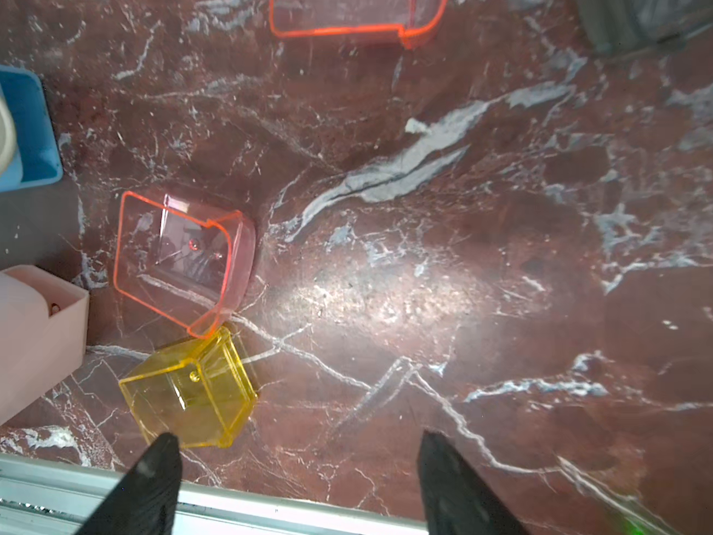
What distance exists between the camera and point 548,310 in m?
0.177

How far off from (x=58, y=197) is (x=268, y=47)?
15.3 centimetres

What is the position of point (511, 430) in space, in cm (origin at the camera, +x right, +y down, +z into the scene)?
(7.2, 7.2, 19.8)

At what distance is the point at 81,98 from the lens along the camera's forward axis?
0.173m

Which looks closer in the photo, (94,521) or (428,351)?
(94,521)

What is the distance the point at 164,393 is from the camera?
225 mm

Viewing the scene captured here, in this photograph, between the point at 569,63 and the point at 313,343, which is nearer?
the point at 569,63

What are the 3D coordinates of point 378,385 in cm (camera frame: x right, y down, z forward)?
(0.9, 5.6, 20.1)

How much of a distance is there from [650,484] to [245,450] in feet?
0.664

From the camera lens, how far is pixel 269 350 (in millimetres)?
205

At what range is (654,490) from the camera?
0.646 ft

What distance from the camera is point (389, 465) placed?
0.215 m

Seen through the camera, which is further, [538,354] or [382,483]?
[382,483]

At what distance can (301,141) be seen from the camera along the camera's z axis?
0.548 ft

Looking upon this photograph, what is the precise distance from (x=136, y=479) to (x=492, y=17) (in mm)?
177

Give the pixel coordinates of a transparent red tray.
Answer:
(183,260)

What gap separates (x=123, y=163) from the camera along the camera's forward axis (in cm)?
18.2

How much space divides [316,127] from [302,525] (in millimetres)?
223
